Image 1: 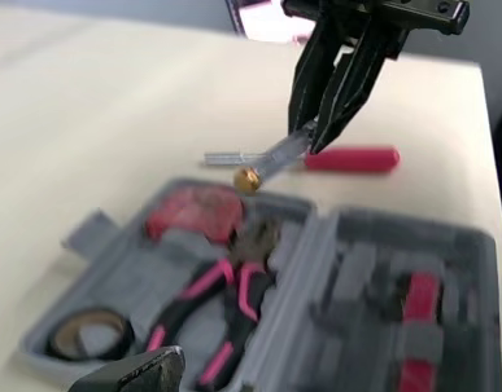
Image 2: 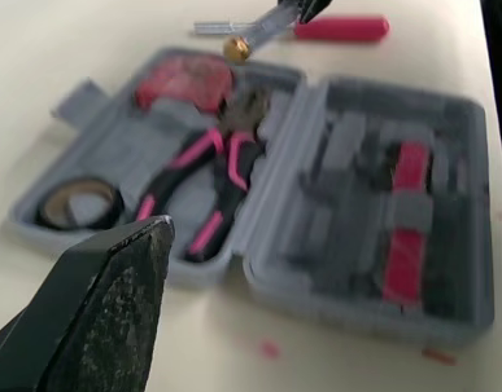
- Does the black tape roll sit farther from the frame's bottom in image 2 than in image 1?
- Yes
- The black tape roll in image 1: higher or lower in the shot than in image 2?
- Lower
